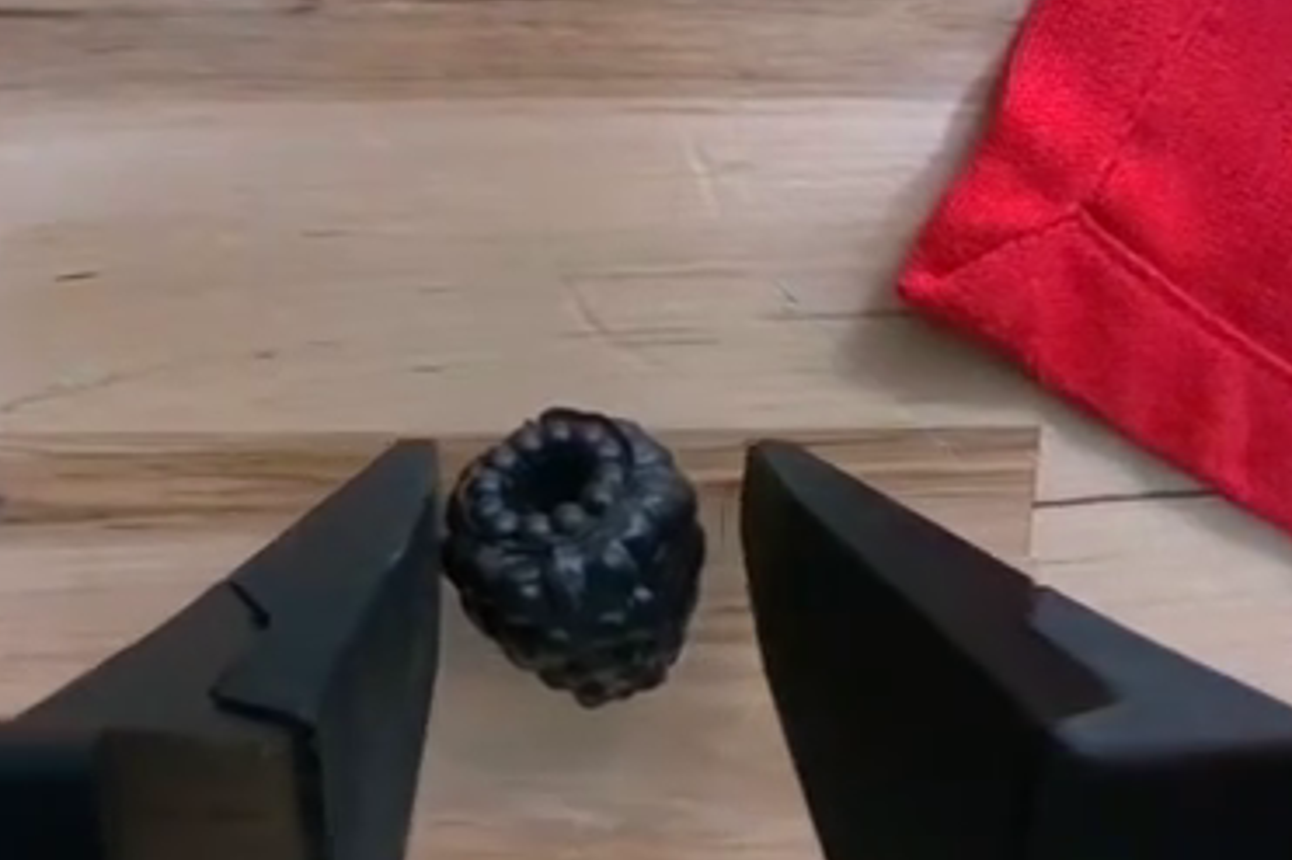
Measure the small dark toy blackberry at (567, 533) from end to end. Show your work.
Real size ≈ 2.5 cm
Edge pixels: (485, 452), (680, 646)
Apparent size = √((680 − 485)² + (646 − 452)²) = 275 px
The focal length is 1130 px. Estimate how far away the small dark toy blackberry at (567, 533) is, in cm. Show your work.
Distance from the camera = focal length × real size / apparent size = 1130 × 2.5 / 275 = 10.3 cm
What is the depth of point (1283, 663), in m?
0.118
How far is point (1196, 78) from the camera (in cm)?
10.3
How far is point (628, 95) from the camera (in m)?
0.105
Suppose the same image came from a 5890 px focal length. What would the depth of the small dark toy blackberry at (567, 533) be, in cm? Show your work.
Distance from the camera = focal length × real size / apparent size = 5890 × 2.5 / 275 = 53.5 cm
